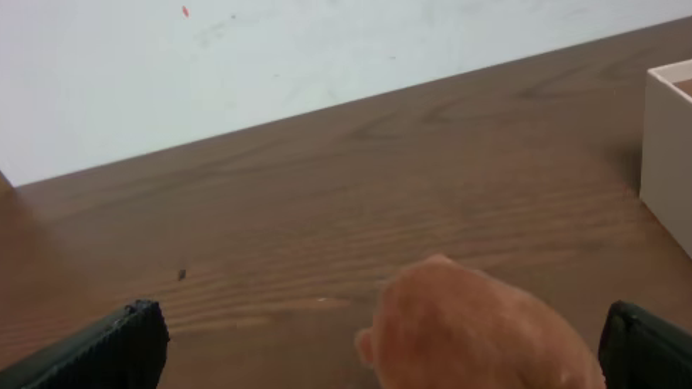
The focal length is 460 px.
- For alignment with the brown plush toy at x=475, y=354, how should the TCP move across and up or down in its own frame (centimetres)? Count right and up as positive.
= [3.9, -7.4]
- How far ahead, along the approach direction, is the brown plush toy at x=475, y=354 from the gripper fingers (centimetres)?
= 5.8
